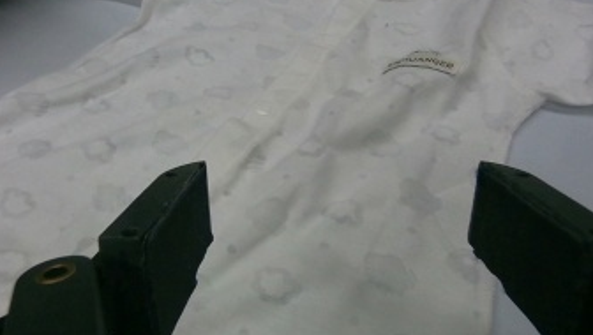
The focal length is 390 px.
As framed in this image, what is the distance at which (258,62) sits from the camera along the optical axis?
0.23 m

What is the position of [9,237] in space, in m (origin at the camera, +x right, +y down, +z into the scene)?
(-0.120, 0.029, 0.163)

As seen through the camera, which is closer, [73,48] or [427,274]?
[427,274]

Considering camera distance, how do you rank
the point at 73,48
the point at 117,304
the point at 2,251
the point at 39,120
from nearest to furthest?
the point at 117,304 < the point at 2,251 < the point at 39,120 < the point at 73,48

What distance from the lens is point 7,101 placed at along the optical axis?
217mm

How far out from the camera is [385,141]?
18.1 centimetres

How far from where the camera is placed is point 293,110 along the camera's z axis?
0.647ft

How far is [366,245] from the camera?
15.2cm

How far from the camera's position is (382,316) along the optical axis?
0.14 m

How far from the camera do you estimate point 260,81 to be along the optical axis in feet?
0.70

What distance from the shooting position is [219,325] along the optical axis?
0.14 meters

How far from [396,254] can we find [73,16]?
0.893 feet

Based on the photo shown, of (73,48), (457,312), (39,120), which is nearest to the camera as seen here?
(457,312)

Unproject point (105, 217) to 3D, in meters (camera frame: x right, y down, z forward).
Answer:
(-0.082, 0.021, 0.166)

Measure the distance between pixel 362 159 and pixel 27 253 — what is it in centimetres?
14.6

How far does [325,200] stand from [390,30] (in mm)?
133

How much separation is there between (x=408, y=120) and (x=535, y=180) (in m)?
0.11

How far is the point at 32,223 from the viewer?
0.17 m

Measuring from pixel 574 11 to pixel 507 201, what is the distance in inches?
9.30

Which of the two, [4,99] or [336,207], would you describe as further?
[4,99]

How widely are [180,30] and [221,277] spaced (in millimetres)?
173

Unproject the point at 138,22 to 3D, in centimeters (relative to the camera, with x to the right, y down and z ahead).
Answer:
(-10.8, -9.9, 26.1)
